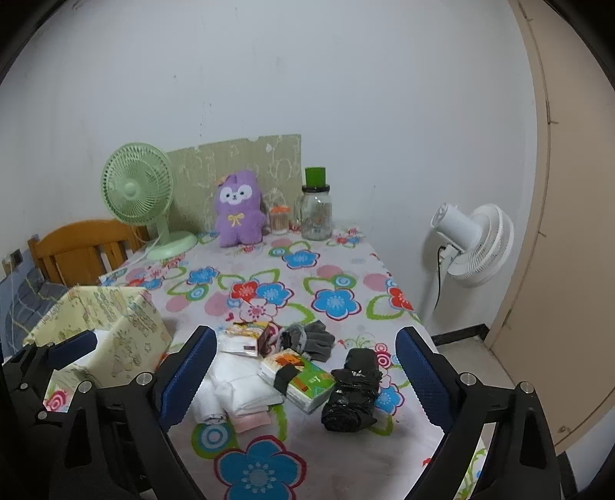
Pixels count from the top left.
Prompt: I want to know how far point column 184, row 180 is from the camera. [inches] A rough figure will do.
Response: Around 26 in.

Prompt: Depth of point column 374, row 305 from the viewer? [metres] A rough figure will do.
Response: Roughly 0.37 m from the viewpoint.

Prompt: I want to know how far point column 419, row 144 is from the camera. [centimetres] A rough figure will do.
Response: That's 64 cm.

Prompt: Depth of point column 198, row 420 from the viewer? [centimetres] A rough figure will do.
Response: Approximately 19 cm.

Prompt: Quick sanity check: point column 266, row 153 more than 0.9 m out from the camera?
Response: no

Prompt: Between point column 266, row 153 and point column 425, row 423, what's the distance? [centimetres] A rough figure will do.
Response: ~71 cm

